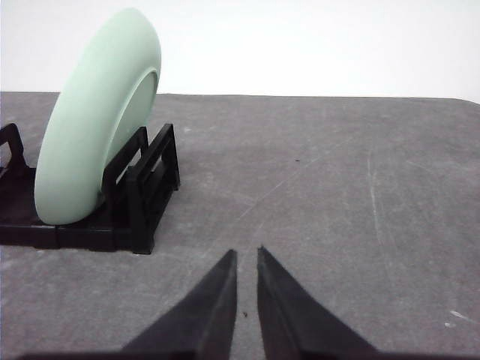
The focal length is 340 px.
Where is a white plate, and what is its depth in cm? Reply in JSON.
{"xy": [106, 99], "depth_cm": 22.7}
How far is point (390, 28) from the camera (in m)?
0.638
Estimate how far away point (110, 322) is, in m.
0.243
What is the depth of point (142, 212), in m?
0.283
